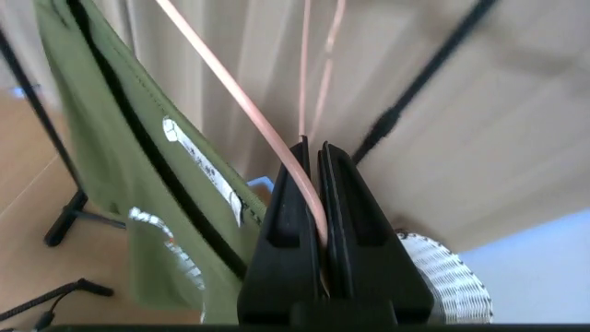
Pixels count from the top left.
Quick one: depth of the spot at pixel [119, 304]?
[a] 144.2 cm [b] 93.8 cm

b

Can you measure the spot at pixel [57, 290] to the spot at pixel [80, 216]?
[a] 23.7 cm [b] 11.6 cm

a

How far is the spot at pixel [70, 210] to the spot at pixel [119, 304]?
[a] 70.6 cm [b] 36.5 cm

b

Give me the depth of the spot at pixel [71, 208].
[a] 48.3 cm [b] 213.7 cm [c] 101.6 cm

c

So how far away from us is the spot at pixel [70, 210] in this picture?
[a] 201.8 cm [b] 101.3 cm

b

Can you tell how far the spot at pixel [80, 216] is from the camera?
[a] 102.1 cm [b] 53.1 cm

a

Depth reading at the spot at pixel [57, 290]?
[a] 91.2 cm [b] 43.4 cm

a

